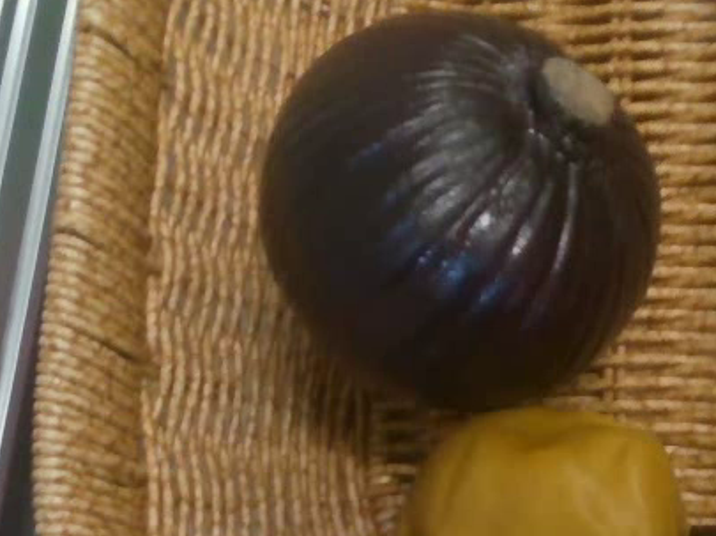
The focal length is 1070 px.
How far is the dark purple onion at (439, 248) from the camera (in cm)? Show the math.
Actual span ≈ 6.5 cm
Endpoints: (375, 378), (545, 38)
Apparent span = √((545 − 375)² + (378 − 38)²) = 380 px
Depth = focal length × actual span / apparent span = 1070 × 6.5 / 380 = 18.3 cm
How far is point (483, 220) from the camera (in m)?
0.17
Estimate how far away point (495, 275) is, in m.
0.17
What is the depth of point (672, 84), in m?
0.23
